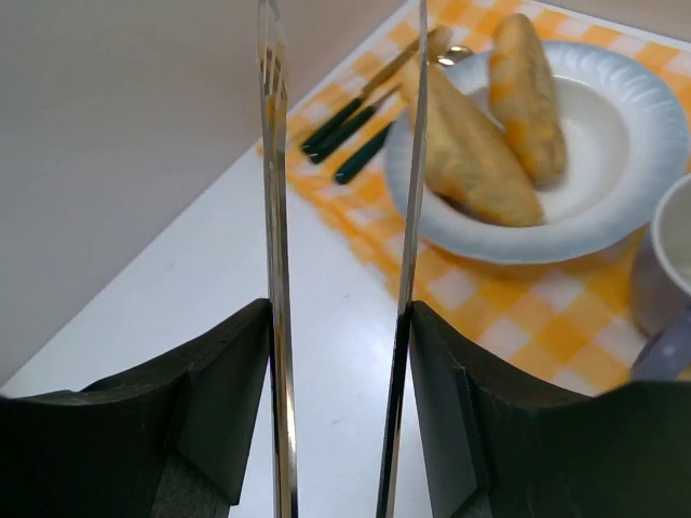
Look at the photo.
Q: Which way should I jog the tool to line it up with the white mug, left or right?
A: right
Q: From the jaws, how far left or right is the white plate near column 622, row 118 in centimetres? Roughly is fine. Positive means left.
A: -20
Q: Do you know how far the fingertips are from the yellow checked cloth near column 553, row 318 in centimetres? Roughly is fine.
A: 20
Q: how far till the fingertips are even with the white plate
Give it in centimetres. Roughly is fine.
A: 19
Q: distance camera the white mug
Give it in centimetres. Roughly is fine.
A: 20
